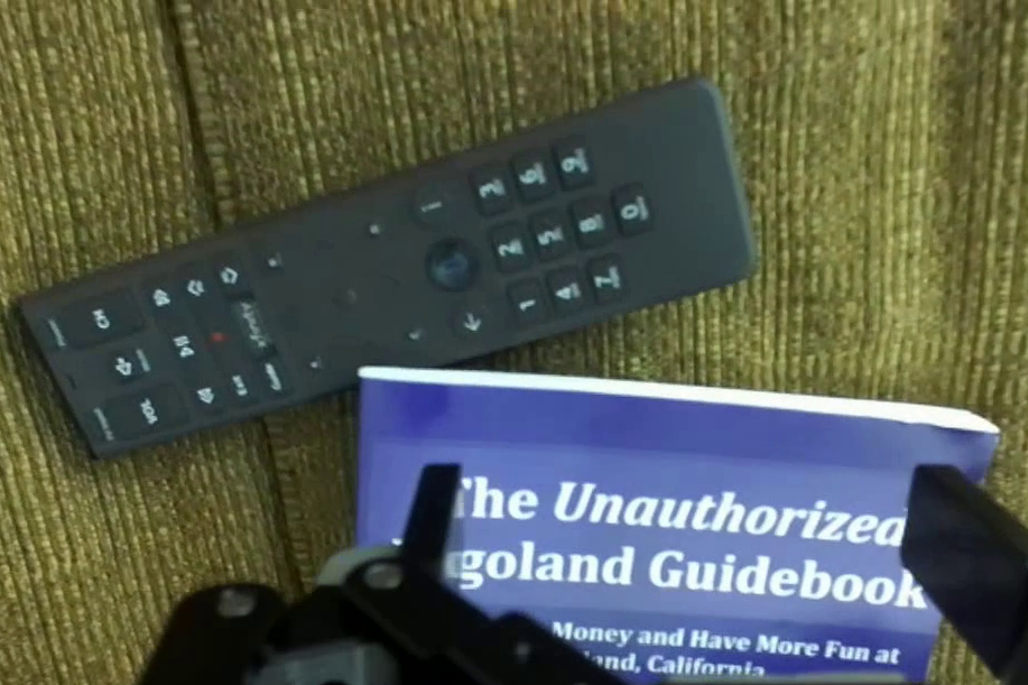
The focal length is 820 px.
How wide is the remote from the gripper's point of view? about 4.3 centimetres
How distant is the blue book at (684, 511) from the remote at (570, 225)? about 7.7 centimetres
how long is the remote actually, not in the image about 17.0 centimetres
distance camera the blue book about 20.8 centimetres
